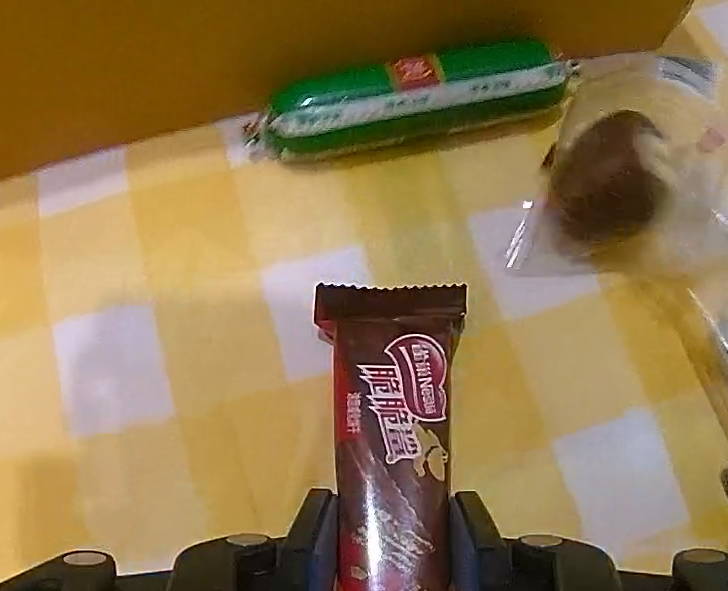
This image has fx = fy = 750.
Depth of pixel <400, 274> from the viewer? Estimated at 0.191 meters.
Which one's further back, pixel <719, 535> or pixel <602, 571>? Looks like pixel <719, 535>.
Camera-to-pixel <497, 397> range? 0.179 meters from the camera.
Distance of pixel <563, 469> from the lens? 0.172 meters or so.
